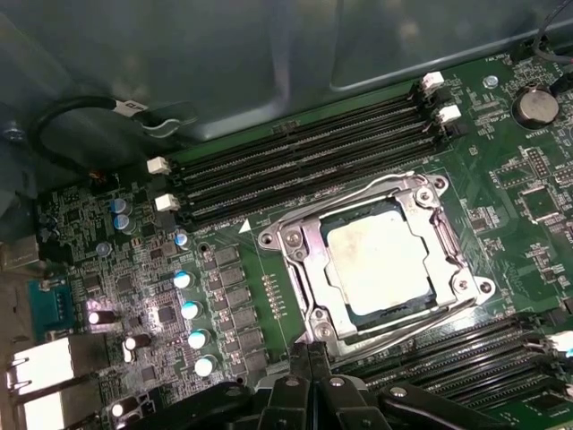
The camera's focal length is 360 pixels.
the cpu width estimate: 4.4cm.
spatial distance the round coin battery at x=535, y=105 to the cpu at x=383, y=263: 12.2cm.
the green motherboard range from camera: 18.0cm.
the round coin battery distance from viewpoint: 18.8cm.
